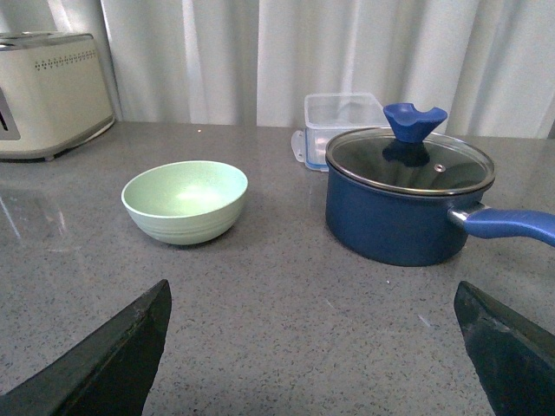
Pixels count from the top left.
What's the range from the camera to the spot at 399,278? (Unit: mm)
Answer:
333 mm
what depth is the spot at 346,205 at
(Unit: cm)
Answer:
35.0 cm
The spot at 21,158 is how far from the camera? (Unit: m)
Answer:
0.579 m
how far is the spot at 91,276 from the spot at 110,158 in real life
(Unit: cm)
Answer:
33.1 cm
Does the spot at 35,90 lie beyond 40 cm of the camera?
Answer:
Yes
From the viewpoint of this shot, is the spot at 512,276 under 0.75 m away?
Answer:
Yes
